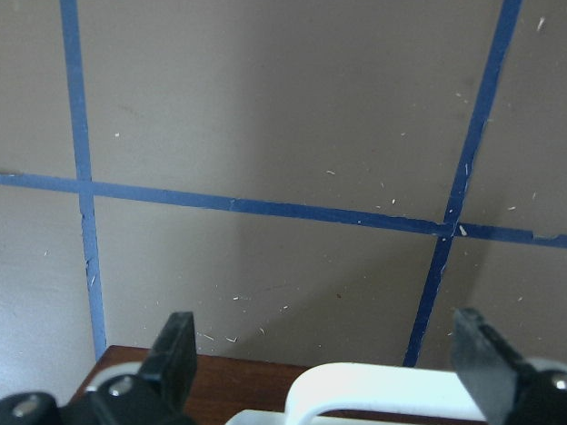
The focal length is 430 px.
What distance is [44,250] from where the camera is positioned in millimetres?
304

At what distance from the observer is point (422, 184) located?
264mm

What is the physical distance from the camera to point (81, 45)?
0.247m

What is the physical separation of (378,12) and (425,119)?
0.216 feet

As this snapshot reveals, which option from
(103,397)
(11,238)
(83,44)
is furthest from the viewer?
(11,238)

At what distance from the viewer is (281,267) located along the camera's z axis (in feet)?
0.967

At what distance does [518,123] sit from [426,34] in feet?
0.248

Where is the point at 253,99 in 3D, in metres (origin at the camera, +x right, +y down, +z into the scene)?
(-0.017, -0.067, 0.251)

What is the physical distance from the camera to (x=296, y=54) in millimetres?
240

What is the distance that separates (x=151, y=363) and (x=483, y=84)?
0.225 m

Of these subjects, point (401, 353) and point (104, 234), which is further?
point (401, 353)

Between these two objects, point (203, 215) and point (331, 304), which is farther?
point (331, 304)

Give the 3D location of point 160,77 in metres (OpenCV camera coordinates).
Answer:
(-0.072, -0.079, 0.251)

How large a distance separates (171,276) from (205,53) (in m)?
0.154

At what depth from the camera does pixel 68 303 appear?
321mm

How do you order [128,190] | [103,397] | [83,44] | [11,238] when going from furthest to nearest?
[11,238] > [128,190] > [83,44] > [103,397]

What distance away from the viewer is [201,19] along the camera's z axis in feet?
0.777

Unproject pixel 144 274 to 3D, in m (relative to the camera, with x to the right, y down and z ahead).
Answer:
(-0.099, 0.045, 0.306)

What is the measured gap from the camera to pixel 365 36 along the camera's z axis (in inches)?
9.20

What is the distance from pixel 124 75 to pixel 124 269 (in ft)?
0.439

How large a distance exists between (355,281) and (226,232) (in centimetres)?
9.6

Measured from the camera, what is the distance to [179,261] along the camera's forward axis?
299mm

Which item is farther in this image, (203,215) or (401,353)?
(401,353)
